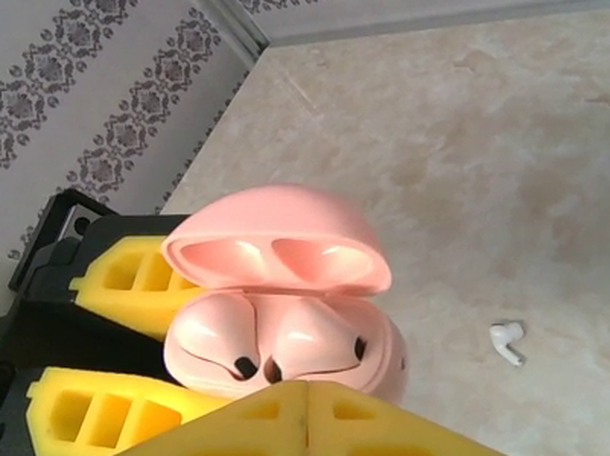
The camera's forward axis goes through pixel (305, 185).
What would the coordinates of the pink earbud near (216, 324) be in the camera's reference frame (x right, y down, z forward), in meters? -0.017, 0.026, 0.112
